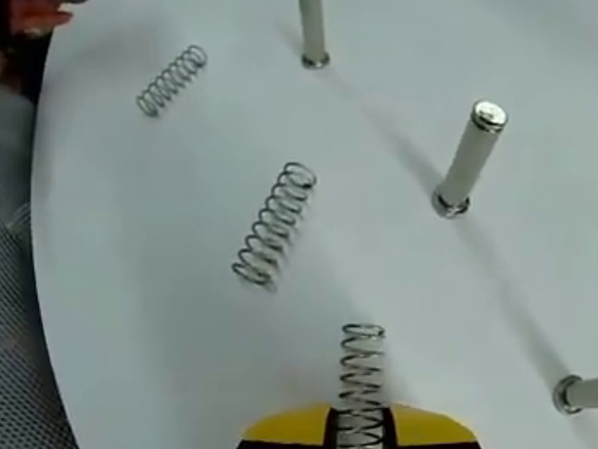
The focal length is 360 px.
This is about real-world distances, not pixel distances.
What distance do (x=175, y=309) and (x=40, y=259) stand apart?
0.101 m

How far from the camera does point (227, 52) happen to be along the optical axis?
219 millimetres

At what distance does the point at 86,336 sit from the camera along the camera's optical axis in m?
0.143

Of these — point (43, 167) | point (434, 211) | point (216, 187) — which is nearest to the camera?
point (434, 211)

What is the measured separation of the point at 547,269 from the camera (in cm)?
12.8

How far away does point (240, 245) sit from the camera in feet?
0.498

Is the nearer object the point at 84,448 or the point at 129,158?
the point at 84,448

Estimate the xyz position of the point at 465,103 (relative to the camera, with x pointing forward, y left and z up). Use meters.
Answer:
(0.175, -0.087, 0.067)

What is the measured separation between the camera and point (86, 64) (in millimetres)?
253

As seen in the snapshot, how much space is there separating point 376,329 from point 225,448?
0.074 m

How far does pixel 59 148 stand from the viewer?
206mm

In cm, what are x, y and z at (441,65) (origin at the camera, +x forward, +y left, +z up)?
(19.1, -8.1, 9.7)

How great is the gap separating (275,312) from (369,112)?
0.110 metres

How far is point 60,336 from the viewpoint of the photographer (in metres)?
0.145

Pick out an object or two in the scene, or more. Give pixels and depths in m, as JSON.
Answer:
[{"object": "spring", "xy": [360, 391], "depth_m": 0.119}, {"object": "pins", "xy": [470, 158], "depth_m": 0.113}]

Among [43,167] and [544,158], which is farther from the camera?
[43,167]

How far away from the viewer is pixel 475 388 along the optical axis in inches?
4.42

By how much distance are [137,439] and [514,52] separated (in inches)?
11.98
